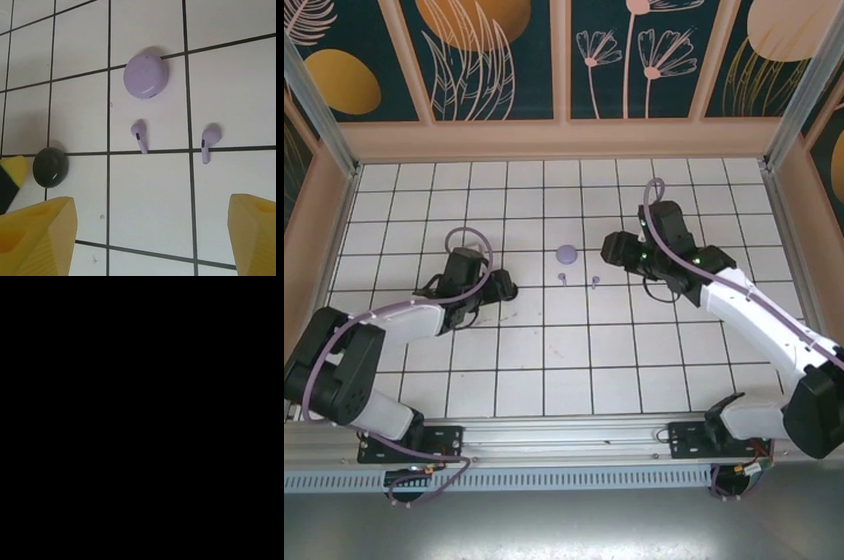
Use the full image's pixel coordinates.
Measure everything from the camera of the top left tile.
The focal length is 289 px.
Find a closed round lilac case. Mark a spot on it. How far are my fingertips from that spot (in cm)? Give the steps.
Where the fingertips would meet: at (151, 210), depth ≈ 9.3 cm
Closed round lilac case: at (145, 76), depth ≈ 29.7 cm
Ahead = object depth - fingertip depth = 29.7 - 9.3 = 20.4 cm
Right of the fingertips ≈ -0.1 cm
Down from the fingertips ≈ -6.3 cm
Total distance = √(ahead² + right² + down²) = √(20.4² + (-0.1)² + (-6.3)²) = 21.4 cm
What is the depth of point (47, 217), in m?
0.074
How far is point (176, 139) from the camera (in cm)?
28.9
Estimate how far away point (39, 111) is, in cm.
39.9
